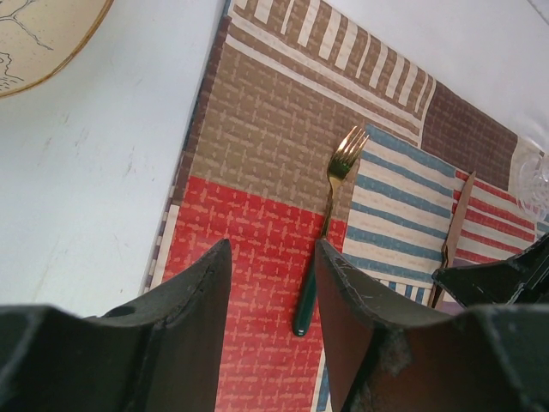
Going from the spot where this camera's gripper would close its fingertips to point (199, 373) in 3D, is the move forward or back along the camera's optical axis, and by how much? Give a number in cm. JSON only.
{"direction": "back", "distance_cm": 6.4}

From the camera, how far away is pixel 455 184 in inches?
15.77

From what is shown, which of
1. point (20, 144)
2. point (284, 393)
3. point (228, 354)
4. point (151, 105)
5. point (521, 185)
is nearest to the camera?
point (20, 144)

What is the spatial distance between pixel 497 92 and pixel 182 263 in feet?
1.530

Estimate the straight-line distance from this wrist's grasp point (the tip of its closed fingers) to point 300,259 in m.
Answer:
0.148

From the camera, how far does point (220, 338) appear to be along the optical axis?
0.389 feet

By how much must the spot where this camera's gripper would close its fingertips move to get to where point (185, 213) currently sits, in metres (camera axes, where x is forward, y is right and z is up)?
(0.095, -0.065, 0.014)

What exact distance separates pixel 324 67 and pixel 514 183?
1.123ft

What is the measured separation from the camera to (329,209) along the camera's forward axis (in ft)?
1.011

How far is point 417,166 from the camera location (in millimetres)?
367

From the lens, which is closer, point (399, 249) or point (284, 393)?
point (284, 393)

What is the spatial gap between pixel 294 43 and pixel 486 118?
0.973ft

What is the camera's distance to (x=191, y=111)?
9.84 inches

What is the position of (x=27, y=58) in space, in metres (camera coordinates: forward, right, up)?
(0.191, -0.144, 0.085)

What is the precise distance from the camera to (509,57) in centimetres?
46.6

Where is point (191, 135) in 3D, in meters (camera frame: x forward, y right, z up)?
(0.249, -0.064, 0.053)

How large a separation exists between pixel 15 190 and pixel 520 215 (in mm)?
573

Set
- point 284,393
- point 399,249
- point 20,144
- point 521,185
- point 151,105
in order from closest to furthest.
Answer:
point 20,144 < point 151,105 < point 284,393 < point 399,249 < point 521,185

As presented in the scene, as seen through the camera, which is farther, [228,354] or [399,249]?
[399,249]

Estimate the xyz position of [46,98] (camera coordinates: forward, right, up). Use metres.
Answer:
(0.206, -0.144, 0.068)

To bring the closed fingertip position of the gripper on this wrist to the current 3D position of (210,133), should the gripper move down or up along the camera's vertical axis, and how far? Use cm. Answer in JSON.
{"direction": "up", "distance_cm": 7.5}

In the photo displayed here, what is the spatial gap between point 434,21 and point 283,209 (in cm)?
29.9

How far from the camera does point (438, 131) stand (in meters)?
0.387

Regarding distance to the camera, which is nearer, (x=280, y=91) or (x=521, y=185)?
(x=280, y=91)

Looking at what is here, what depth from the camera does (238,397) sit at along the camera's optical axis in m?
0.262

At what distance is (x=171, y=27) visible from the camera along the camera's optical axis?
0.244 m

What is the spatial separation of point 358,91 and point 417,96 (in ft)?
0.283
